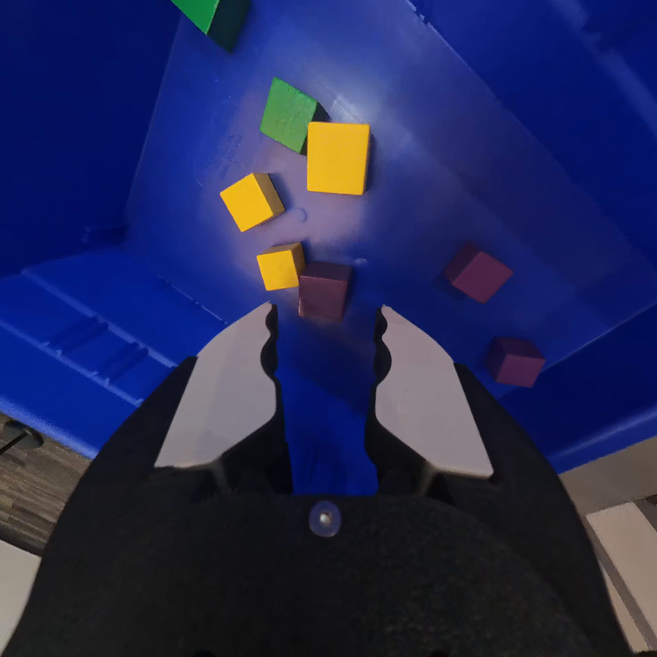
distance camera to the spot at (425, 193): 14 cm.
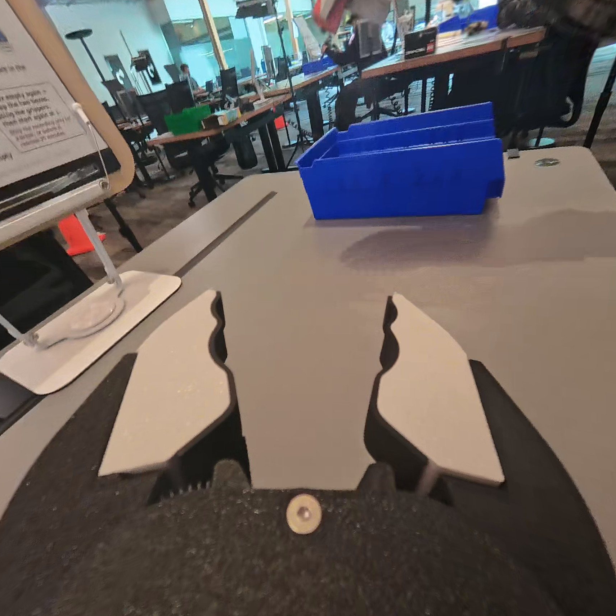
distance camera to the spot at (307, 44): 378 cm.
